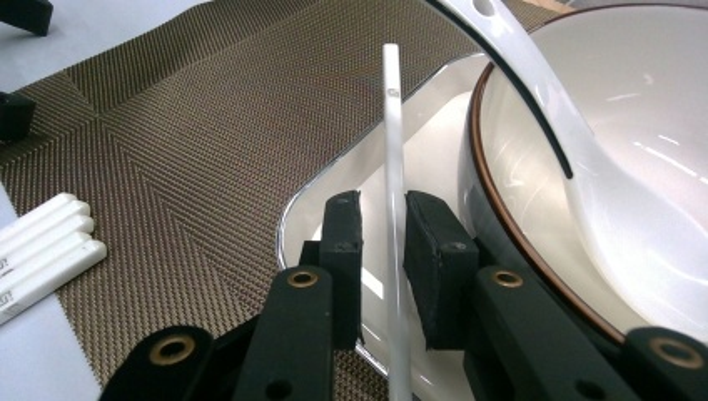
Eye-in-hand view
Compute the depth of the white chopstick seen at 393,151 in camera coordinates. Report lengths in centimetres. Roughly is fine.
12
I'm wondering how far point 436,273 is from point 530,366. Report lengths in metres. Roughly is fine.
0.03
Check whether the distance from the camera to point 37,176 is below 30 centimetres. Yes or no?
Yes
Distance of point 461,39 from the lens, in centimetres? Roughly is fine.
21
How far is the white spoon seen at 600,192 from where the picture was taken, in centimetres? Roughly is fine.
11
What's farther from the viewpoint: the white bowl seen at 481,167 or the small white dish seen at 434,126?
small white dish
